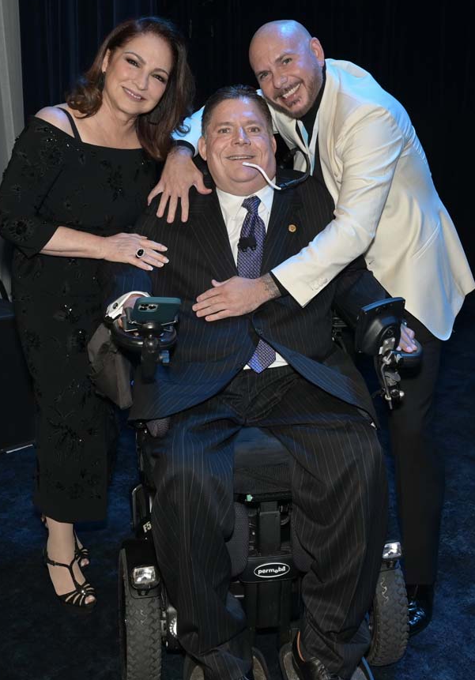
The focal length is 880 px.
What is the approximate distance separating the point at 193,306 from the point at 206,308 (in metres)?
0.07

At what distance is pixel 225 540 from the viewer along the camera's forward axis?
1938 mm

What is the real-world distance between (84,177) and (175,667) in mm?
1297

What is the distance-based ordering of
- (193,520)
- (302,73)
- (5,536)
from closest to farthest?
(193,520), (302,73), (5,536)

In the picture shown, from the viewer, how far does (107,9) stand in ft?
13.2

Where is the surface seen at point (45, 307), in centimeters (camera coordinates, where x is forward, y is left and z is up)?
(236, 51, 9)

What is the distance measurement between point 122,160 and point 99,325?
1.48 feet

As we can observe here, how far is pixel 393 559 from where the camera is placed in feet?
6.99

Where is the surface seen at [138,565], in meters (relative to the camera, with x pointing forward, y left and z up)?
(2.08, 0.23, -0.53)

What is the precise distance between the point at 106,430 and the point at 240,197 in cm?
79

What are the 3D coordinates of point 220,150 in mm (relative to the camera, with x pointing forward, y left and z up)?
(2245, 42, 484)

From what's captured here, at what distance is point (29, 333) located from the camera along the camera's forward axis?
2.38 metres

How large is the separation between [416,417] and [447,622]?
610 millimetres

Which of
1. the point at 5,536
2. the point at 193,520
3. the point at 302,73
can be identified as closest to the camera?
the point at 193,520

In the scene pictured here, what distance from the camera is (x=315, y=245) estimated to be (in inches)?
83.5

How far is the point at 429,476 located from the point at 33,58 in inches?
110

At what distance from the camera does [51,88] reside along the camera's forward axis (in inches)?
161

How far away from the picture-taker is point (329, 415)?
6.71ft

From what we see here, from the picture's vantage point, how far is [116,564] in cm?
277

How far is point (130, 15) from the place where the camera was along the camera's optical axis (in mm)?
4062

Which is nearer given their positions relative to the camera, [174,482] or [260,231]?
[174,482]

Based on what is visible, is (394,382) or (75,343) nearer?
(394,382)

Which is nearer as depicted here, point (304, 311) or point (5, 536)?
point (304, 311)
